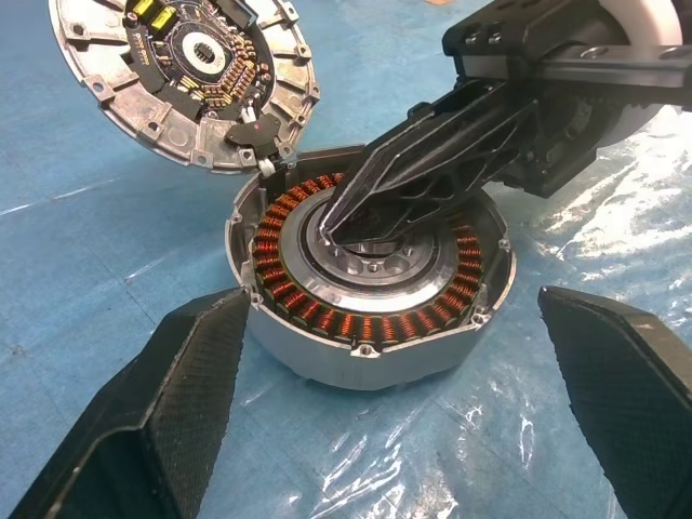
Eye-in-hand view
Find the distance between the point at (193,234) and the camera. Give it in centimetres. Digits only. 17.3
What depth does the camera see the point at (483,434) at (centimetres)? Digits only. 12.9
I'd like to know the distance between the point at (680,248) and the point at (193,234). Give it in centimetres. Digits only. 21.7
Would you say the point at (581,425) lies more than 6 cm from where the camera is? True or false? True
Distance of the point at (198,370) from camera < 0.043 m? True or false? False
